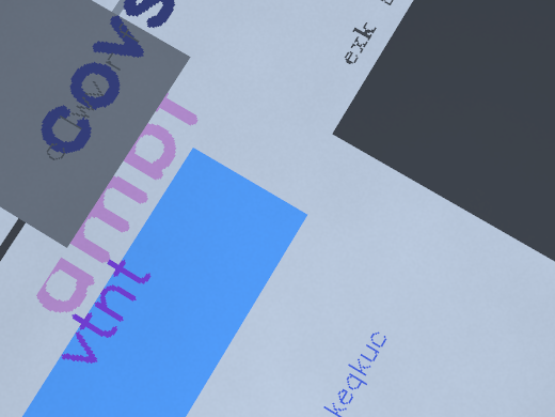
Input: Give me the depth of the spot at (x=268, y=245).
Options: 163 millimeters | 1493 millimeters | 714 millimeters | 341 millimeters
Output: 163 millimeters
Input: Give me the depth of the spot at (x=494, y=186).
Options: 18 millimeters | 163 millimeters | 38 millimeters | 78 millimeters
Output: 163 millimeters
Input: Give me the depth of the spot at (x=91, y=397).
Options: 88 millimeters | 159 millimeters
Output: 159 millimeters
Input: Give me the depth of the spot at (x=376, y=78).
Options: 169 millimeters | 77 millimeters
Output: 169 millimeters
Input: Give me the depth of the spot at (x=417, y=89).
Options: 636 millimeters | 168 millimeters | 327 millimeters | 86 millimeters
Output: 168 millimeters
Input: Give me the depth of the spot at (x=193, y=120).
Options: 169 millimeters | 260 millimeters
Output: 169 millimeters
